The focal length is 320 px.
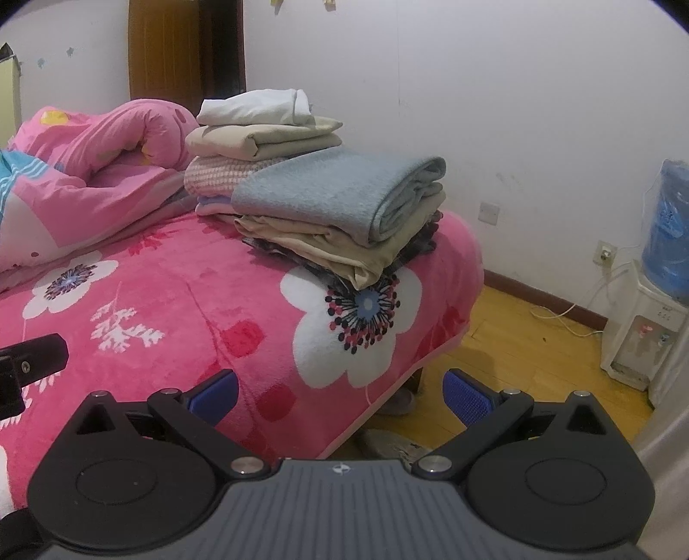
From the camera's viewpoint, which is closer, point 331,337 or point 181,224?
point 331,337

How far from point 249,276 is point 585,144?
3.983ft

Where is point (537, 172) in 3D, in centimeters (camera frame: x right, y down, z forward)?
(76.5, -47.4, 100.7)

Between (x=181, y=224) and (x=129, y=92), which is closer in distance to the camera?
(x=181, y=224)

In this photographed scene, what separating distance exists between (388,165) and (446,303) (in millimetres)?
289

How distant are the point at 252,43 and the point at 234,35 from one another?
0.393m

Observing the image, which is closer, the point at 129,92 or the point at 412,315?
the point at 412,315

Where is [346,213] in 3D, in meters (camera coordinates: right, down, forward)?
(0.006, -0.087, 0.339)

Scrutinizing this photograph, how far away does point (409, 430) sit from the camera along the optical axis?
30.80 inches

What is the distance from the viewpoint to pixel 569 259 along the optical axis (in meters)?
1.050

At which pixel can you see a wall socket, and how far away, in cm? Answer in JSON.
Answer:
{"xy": [605, 254], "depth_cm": 91.6}

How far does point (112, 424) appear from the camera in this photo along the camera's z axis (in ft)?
0.205

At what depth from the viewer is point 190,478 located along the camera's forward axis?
47 mm

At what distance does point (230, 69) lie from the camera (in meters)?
2.051

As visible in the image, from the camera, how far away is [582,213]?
942 mm

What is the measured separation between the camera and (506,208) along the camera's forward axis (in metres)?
1.165

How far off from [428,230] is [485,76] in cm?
98.7

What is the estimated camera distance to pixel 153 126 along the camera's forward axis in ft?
1.942
